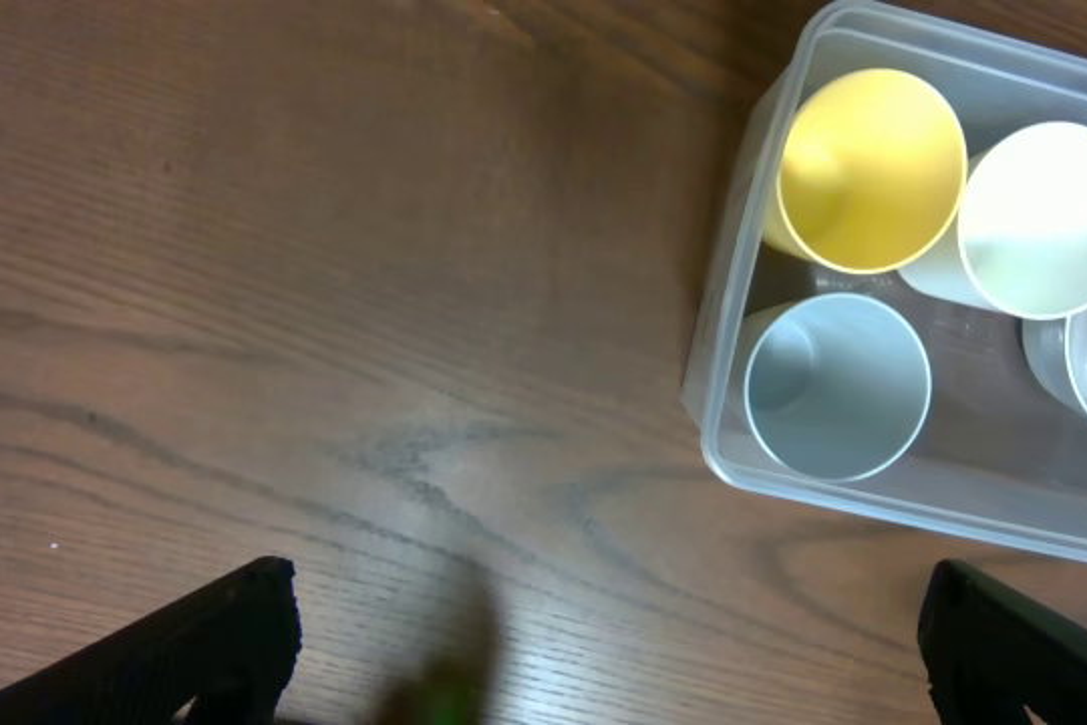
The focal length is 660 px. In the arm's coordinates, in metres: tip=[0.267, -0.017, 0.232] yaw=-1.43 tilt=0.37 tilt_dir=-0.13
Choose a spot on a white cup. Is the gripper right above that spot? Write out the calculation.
White cup: pixel (830, 379)
Going straight down, the gripper lands at: (548, 381)
Gap right in the image ≈ 0.138 m
Gap up in the image ≈ 0.005 m
Image right, in the arm's axes = (cos(yaw), sin(yaw)) = (cos(-1.43), sin(-1.43)) = (0.140, -0.990)
Image up, in the arm's axes = (-sin(yaw), cos(yaw)) = (0.990, 0.140)
Move = gap right × image right + gap up × image up = 0.138 × (0.140, -0.990) + 0.005 × (0.990, 0.140) = (0.024, -0.136) m
Target = tip + move = (0.267, -0.017) + (0.024, -0.136) = (0.291, -0.153) m
Distance to move = √(0.024² + (-0.136)²) = 0.138 m
Lined up (within 0.02 m)? 0.138 ≥ 0.02, so no
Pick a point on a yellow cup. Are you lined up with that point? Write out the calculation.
Yellow cup: pixel (870, 184)
Going straight down, the gripper lands at: (548, 381)
Gap right in the image ≈ 0.147 m
Gap up in the image ≈ 0.098 m
Image right, in the arm's axes = (cos(yaw), sin(yaw)) = (cos(-1.43), sin(-1.43)) = (0.140, -0.990)
Image up, in the arm's axes = (-sin(yaw), cos(yaw)) = (0.990, 0.140)
Move = gap right × image right + gap up × image up = 0.147 × (0.140, -0.990) + 0.098 × (0.990, 0.140) = (0.118, -0.132) m
Target = tip + move = (0.267, -0.017) + (0.118, -0.132) = (0.385, -0.149) m
Distance to move = √(0.118² + (-0.132)²) = 0.177 m
Lined up (within 0.02 m)? 0.177 ≥ 0.02, so no
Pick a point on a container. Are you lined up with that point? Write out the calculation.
Container: pixel (1013, 476)
Going straight down, the gripper lands at: (548, 381)
Gap right in the image ≈ 0.260 m
Gap up in the image ≈ -0.052 m
Image right, in the arm's axes = (cos(yaw), sin(yaw)) = (cos(-1.43), sin(-1.43)) = (0.140, -0.990)
Image up, in the arm's axes = (-sin(yaw), cos(yaw)) = (0.990, 0.140)
Move = gap right × image right + gap up × image up = 0.260 × (0.140, -0.990) + (-0.052) × (0.990, 0.140) = (-0.015, -0.265) m
Target = tip + move = (0.267, -0.017) + (-0.015, -0.265) = (0.252, -0.282) m
Distance to move = √((-0.015)² + (-0.265)²) = 0.265 m
Lined up (within 0.02 m)? 0.265 ≥ 0.02, so no
